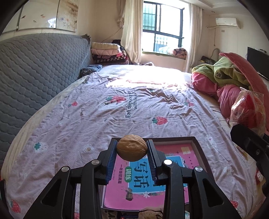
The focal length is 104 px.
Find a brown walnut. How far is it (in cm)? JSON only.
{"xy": [132, 147], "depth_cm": 10.1}
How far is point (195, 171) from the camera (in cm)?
6.3
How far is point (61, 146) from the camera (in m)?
0.300
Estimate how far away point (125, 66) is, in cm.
136.7
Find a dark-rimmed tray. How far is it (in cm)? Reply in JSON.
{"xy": [199, 148], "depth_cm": 29.3}
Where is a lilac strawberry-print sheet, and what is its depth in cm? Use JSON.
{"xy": [134, 104], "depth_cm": 54.7}
